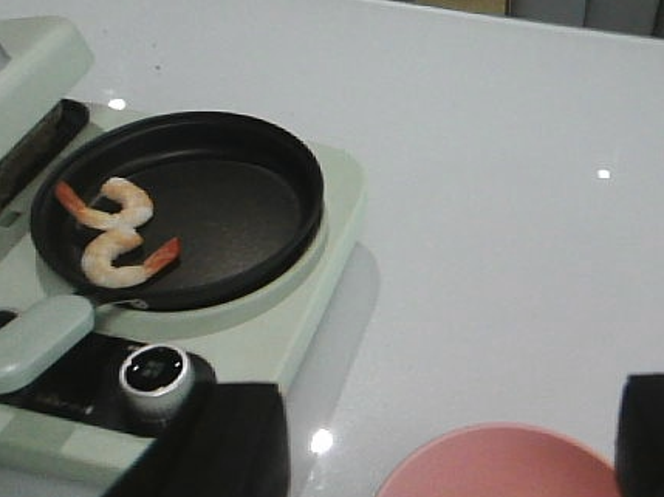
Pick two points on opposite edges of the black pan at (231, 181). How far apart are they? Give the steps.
Real size ≈ 16.2 cm
Edges: (33, 211), (321, 211)
Size in the image = 321 − 33 = 288 px
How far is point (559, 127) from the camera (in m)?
0.652
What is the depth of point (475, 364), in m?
0.464
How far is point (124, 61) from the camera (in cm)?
69.8
